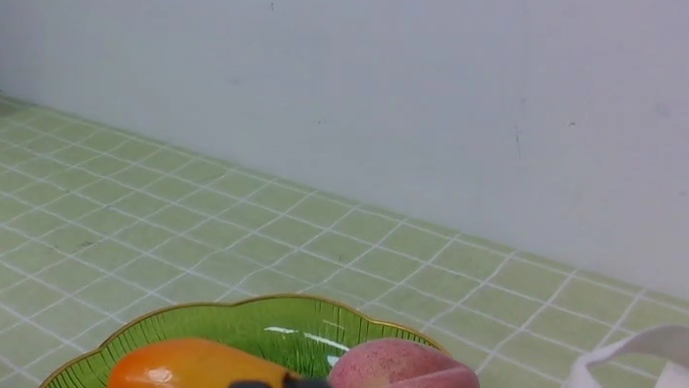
[request] Where along the depth axis is point (91,95), counting from the camera?
A) 49.9 centimetres
B) 96.3 centimetres
[reply] B
[request] Where along the depth axis is point (490,197), counting from the camera?
A) 71.7 centimetres
B) 13.0 centimetres
C) 23.0 centimetres
D) 40.6 centimetres
[reply] A
[request] Where along the depth axis is point (546,151), counting from the camera?
A) 118.1 centimetres
B) 67.3 centimetres
[reply] B
[request] Where along the depth axis is point (325,109), counting from the camera?
A) 34.7 centimetres
B) 77.8 centimetres
C) 23.2 centimetres
D) 52.0 centimetres
[reply] B
[request] Where along the depth axis is point (601,3), counting from the camera?
A) 60.8 centimetres
B) 39.1 centimetres
[reply] A
[request] Where along the depth axis is point (98,4), counting from the camera?
A) 89.7 centimetres
B) 386.1 centimetres
C) 186.1 centimetres
[reply] A
